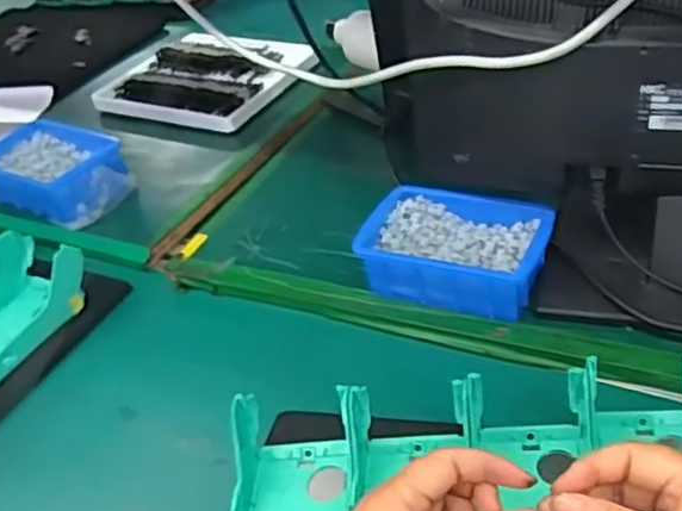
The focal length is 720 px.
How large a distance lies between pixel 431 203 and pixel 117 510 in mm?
352

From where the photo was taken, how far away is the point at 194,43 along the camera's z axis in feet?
3.420

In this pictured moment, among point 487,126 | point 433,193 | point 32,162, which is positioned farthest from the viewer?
point 32,162

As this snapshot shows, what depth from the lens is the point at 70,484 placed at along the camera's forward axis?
586mm

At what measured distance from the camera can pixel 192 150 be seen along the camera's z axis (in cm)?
88.2

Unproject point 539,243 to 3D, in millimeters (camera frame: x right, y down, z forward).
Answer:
(156, -9, 549)

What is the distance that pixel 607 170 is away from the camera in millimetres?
535

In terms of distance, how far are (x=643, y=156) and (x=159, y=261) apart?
1.489ft

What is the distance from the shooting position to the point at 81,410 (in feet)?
2.004

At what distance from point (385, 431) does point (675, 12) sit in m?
0.343

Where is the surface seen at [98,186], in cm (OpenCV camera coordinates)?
(-24.2, -6.9, 78.7)

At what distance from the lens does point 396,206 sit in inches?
24.50

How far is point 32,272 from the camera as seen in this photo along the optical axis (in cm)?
72.6

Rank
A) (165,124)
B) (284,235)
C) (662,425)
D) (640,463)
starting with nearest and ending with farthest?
(640,463) < (662,425) < (284,235) < (165,124)

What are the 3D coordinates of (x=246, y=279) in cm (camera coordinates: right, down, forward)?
(-8.0, 2.2, 65.6)

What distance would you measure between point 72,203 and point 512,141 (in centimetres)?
46.4

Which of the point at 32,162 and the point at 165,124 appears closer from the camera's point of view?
the point at 32,162

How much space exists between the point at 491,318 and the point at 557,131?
0.497 feet

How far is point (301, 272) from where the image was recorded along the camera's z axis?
2.098ft

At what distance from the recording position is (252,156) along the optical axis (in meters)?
0.849

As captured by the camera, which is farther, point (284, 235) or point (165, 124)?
point (165, 124)

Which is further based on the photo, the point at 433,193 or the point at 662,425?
the point at 433,193

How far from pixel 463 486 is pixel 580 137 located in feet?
0.924
